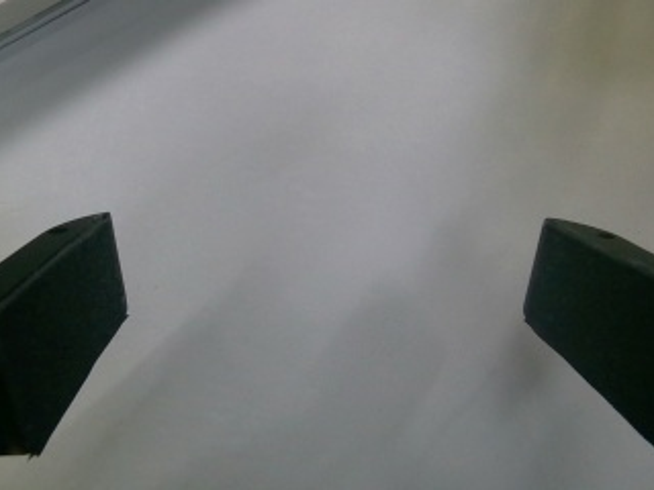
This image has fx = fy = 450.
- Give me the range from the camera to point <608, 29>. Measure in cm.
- 17.5 cm
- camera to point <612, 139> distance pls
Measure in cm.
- 15.3 cm
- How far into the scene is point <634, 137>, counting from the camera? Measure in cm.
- 15.4 cm
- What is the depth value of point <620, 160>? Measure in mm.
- 150 mm
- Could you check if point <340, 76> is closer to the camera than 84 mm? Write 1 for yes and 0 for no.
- 0
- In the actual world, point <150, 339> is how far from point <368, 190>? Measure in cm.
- 7.9 cm
